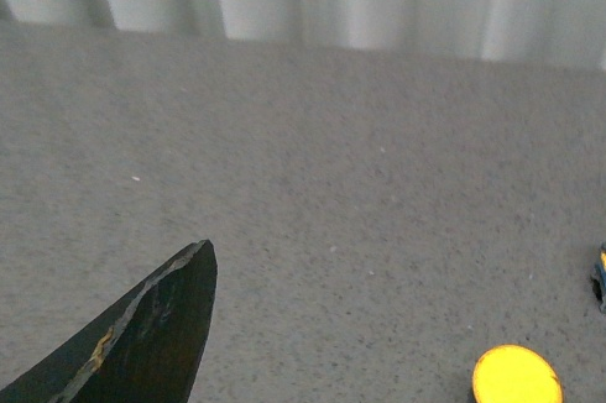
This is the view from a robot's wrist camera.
Query: Suppose you trimmed away the right half of the picture. Would most of the yellow button seen at column 518, row 394 remain?
Result: no
Query: With col = 1 - int(2 * x / width), which index would the yellow button seen at column 518, row 394 get, column 0 or column 1?
Result: column 0
